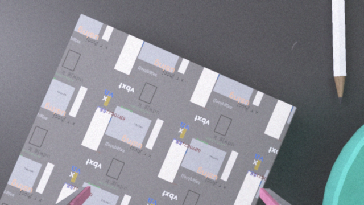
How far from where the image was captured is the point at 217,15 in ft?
0.754

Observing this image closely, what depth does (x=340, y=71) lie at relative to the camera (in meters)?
0.224

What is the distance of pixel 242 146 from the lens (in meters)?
0.201

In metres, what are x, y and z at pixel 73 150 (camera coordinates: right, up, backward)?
(-0.072, -0.032, -0.197)

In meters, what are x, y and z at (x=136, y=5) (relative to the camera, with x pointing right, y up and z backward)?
(-0.035, 0.075, -0.228)

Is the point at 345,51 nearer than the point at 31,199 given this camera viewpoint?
No

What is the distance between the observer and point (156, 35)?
228 millimetres

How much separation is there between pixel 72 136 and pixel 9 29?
0.100 m

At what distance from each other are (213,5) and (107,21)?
0.271 ft

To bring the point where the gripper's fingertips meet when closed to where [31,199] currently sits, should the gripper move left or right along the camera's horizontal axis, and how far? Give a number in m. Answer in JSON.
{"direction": "left", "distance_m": 0.096}

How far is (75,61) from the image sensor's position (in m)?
0.197

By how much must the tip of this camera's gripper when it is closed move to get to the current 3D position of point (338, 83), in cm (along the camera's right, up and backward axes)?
(12.2, 5.9, -7.7)

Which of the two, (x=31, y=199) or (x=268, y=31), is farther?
(x=268, y=31)

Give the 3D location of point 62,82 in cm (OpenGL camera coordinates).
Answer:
(-7.9, 1.3, -19.7)

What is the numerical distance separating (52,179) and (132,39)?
0.350 feet

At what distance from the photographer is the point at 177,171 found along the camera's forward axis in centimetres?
20.0

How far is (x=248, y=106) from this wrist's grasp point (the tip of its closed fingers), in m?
0.082

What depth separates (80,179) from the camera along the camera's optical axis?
0.197 meters

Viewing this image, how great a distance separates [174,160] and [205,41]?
0.094 metres

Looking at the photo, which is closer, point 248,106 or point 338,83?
point 248,106

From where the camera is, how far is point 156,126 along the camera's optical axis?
0.199m

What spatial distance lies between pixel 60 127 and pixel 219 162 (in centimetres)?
10.9

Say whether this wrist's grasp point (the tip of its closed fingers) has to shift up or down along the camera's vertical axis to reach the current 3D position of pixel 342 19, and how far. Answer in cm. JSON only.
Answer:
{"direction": "up", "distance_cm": 10.7}

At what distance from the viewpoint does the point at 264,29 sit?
0.231 m

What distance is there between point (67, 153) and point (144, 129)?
0.053 meters
